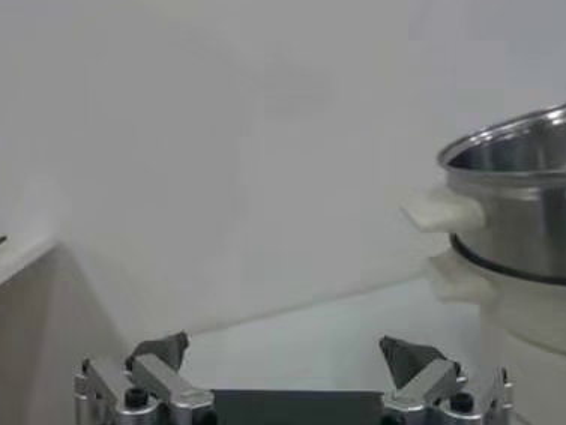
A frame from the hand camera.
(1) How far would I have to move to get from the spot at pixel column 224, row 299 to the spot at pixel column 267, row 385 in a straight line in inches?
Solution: 7.9 inches
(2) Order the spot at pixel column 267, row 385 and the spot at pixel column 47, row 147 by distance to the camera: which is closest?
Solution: the spot at pixel column 267, row 385
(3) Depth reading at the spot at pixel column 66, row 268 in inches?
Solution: 28.8 inches
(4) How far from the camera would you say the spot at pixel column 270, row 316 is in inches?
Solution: 28.8 inches
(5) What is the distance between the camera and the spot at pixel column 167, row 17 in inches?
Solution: 25.8 inches
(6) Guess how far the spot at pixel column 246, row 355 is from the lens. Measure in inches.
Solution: 25.4 inches
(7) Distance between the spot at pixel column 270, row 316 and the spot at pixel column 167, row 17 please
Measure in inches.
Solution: 17.3 inches
